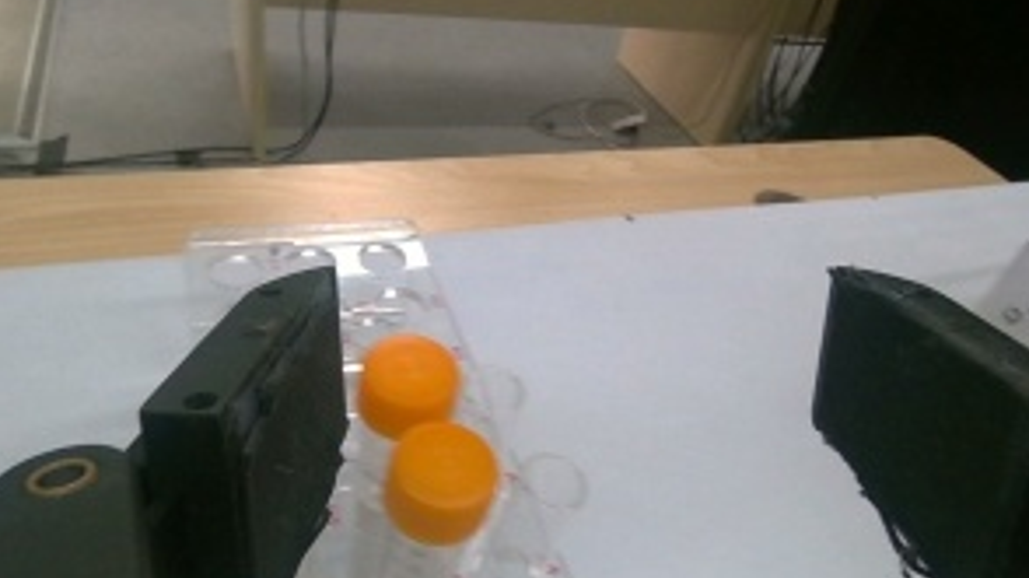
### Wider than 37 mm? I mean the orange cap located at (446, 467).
No

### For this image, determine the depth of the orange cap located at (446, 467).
~13.8 cm

